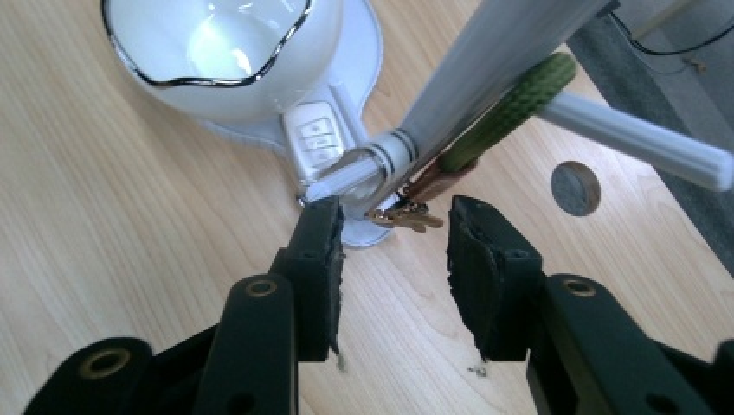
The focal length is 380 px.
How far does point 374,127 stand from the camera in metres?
0.30

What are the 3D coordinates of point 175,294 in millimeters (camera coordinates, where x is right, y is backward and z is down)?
(-124, -244, 57)

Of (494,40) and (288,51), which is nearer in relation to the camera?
(494,40)

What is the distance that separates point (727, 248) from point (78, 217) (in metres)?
1.45

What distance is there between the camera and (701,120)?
1099mm

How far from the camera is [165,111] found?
268mm

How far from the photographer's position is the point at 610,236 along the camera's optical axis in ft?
1.04

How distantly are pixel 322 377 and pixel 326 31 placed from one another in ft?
0.70

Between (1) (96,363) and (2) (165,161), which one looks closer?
(1) (96,363)

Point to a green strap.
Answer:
(509, 109)

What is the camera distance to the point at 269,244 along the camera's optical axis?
262 millimetres

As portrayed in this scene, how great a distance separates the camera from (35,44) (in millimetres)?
260

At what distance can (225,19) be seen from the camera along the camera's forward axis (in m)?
0.27

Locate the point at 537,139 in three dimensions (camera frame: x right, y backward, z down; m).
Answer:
(0.148, -0.323, -0.059)

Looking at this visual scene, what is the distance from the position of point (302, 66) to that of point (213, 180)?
0.365ft

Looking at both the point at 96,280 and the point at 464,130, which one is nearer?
the point at 464,130

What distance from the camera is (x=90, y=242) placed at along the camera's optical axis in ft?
0.79
